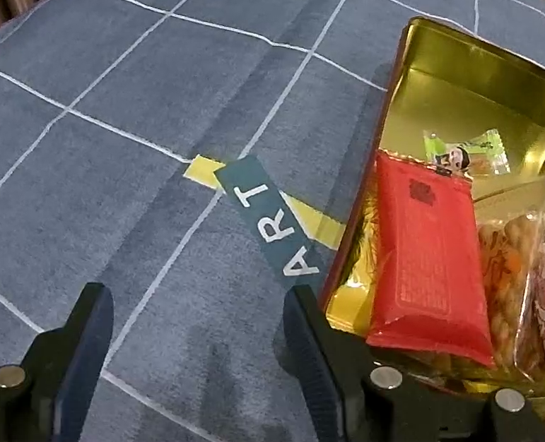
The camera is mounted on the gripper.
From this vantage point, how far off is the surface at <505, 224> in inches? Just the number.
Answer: 7.7
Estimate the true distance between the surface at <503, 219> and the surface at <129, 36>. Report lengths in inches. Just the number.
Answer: 11.5
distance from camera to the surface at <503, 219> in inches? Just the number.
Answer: 7.9
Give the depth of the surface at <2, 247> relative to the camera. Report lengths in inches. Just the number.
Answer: 8.2
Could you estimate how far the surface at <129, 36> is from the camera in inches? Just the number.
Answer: 12.0
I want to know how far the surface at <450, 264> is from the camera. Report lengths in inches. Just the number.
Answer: 7.1
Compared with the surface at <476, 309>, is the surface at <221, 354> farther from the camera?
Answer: yes
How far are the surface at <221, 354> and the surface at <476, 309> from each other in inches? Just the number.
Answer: 4.6
